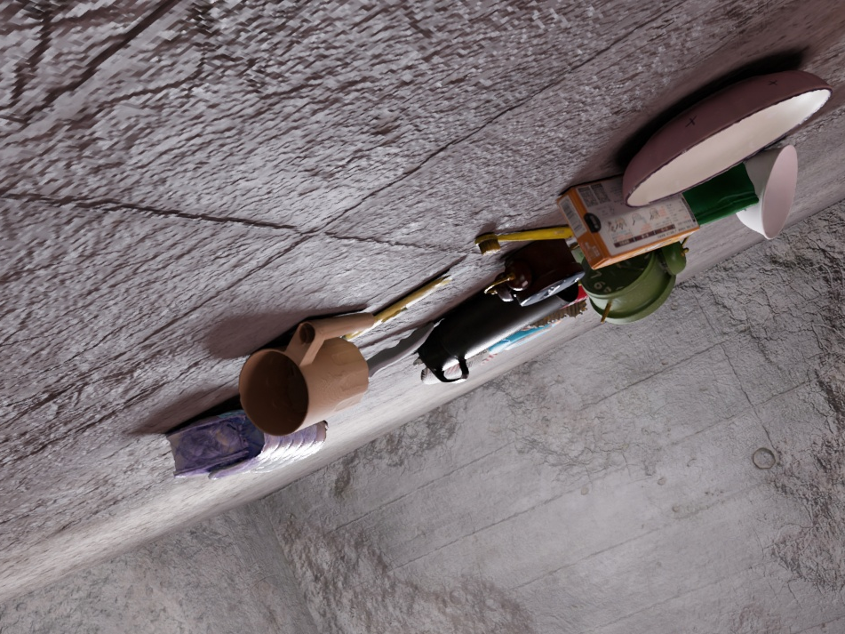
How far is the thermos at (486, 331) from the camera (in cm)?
106.2
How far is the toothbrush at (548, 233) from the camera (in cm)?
82.2
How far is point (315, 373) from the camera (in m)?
0.755
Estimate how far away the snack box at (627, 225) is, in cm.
78.0
